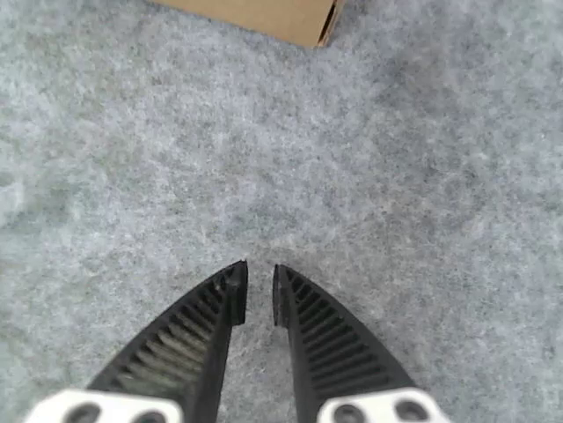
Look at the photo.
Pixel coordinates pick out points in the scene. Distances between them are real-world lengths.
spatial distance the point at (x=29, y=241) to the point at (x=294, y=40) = 11.4 cm
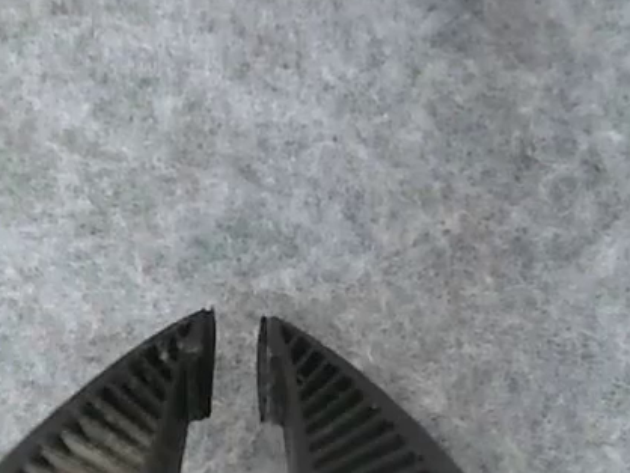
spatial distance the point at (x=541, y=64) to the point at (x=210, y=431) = 10.6 cm
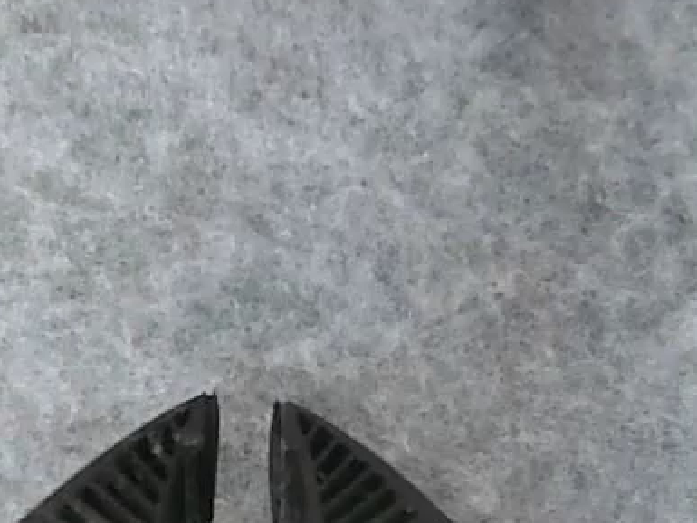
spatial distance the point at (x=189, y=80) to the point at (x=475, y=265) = 6.0 cm
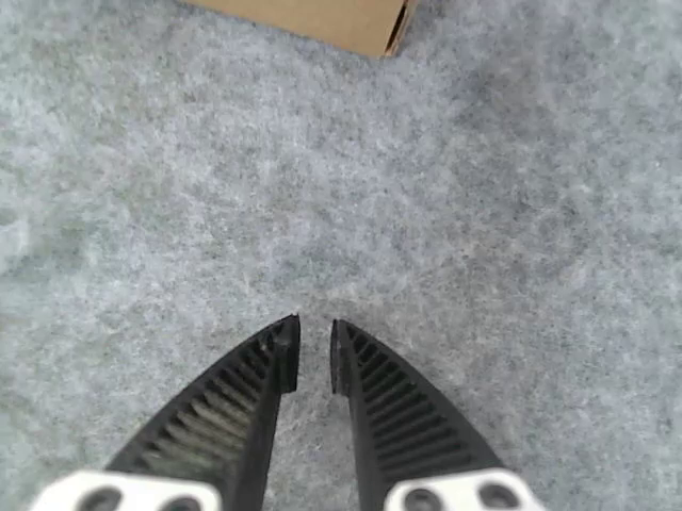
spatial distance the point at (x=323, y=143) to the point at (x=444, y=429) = 8.9 cm
